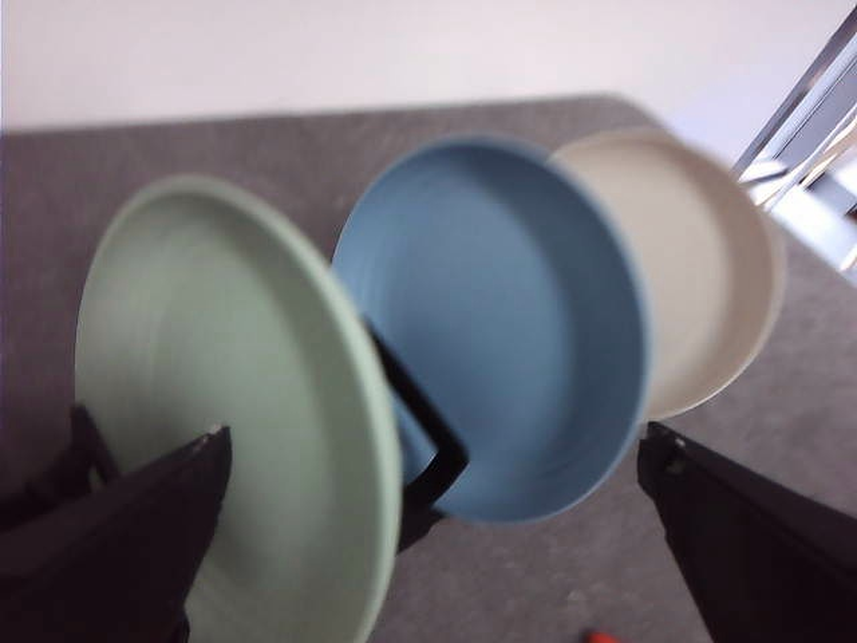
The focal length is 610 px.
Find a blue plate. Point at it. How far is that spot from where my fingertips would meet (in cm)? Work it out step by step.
Where the fingertips would meet: at (438, 445), depth ≈ 13.3 cm
Blue plate: at (486, 268), depth ≈ 32.7 cm
Forward = object depth - fingertip depth = 32.7 - 13.3 = 19.4 cm
Right of the fingertips ≈ 2.6 cm
Down from the fingertips ≈ -5.6 cm
Total distance = √(forward² + right² + down²) = √(19.4² + 2.6² + (-5.6)²) = 20.4 cm
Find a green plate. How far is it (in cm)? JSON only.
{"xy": [216, 320], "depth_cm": 23.8}
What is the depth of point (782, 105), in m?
1.333
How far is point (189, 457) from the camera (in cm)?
11.3
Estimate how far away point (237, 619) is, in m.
0.245
